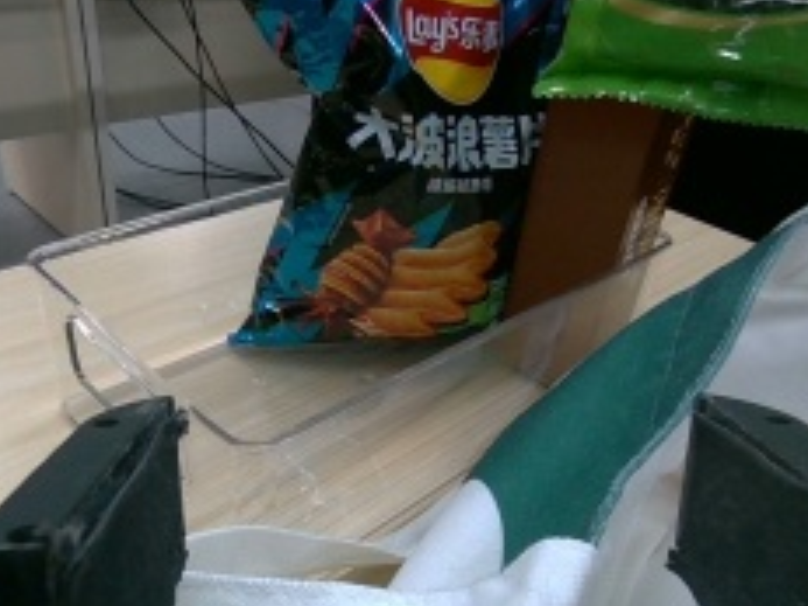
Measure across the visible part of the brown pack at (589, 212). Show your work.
Physical size ~ 6.0 cm
Endpoints: (531, 199), (660, 228)
Size in the image = sqrt((660 - 531)**2 + (228 - 199)**2) = 132 px
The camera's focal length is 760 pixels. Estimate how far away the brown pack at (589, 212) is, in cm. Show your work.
Distance from the camera = focal length * physical size / size in the image = 760 * 6.0 / 132 = 34.5 cm
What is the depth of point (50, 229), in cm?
188.4
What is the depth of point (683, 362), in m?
0.172
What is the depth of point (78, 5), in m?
1.412
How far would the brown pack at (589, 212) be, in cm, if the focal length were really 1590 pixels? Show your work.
Distance from the camera = focal length * physical size / size in the image = 1590 * 6.0 / 132 = 72.3 cm
